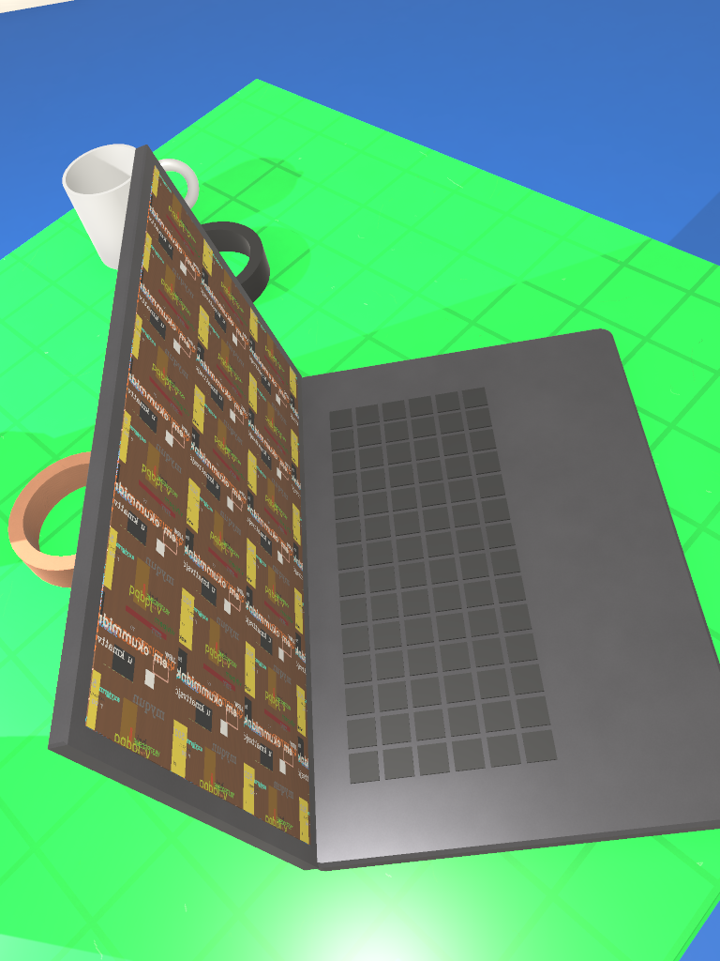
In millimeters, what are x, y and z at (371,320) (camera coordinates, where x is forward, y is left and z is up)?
(696, -9, 126)

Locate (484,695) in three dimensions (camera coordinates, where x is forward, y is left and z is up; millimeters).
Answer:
(492, -69, -120)

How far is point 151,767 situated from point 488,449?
1.076 feet

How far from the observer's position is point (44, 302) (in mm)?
777

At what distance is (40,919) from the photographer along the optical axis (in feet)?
1.561

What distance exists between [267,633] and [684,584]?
0.791ft

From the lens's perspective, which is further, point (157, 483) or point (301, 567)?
point (301, 567)

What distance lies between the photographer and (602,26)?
208.8 cm

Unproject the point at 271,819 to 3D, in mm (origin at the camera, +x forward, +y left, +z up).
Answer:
(420, 42, -161)

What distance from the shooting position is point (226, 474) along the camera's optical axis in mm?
478

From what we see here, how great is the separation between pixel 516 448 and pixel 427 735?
202 millimetres

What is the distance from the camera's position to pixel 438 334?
675 mm

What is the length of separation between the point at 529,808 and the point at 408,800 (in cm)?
6.3

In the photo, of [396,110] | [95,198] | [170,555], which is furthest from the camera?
[396,110]

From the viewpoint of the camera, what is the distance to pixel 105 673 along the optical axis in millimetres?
326

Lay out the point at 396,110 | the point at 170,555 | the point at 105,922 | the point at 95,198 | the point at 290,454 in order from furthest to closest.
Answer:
the point at 396,110 → the point at 95,198 → the point at 290,454 → the point at 105,922 → the point at 170,555

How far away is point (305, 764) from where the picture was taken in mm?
475

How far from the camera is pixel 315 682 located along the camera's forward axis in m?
0.515

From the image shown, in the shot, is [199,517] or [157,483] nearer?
[157,483]

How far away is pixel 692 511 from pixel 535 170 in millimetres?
1441

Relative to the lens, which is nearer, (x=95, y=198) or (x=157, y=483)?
(x=157, y=483)

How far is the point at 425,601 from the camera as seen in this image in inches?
20.96

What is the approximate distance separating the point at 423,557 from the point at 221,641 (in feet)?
0.555
